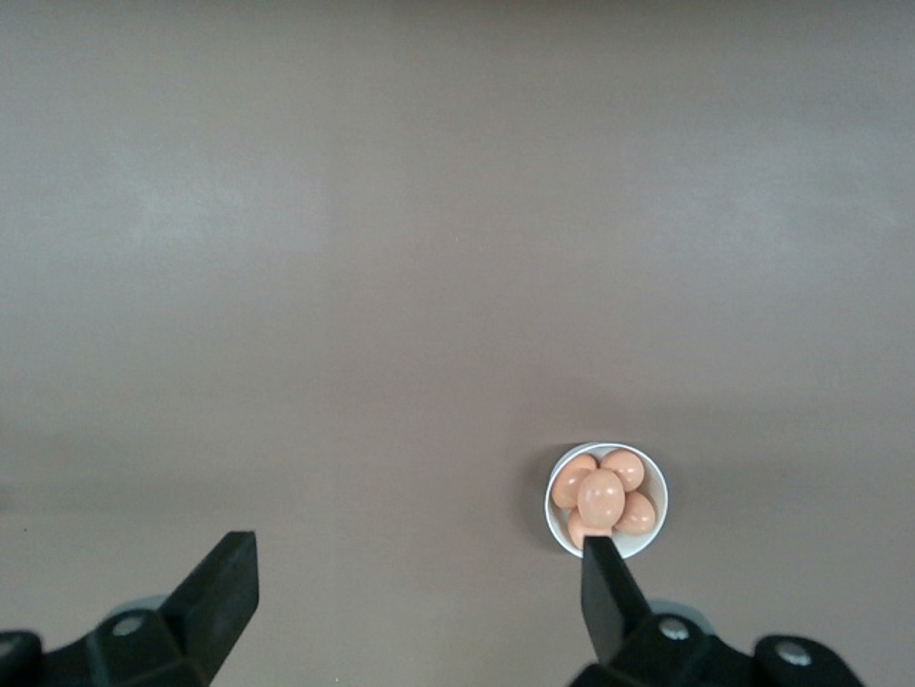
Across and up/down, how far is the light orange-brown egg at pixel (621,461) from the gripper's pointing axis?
0.168 metres to the right, then 0.093 metres down
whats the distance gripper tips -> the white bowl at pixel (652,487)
Approximately 0.438 metres
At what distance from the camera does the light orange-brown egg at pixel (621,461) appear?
Approximately 0.531 metres
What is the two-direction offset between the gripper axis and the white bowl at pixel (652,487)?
0.204 metres to the right, then 0.124 metres down
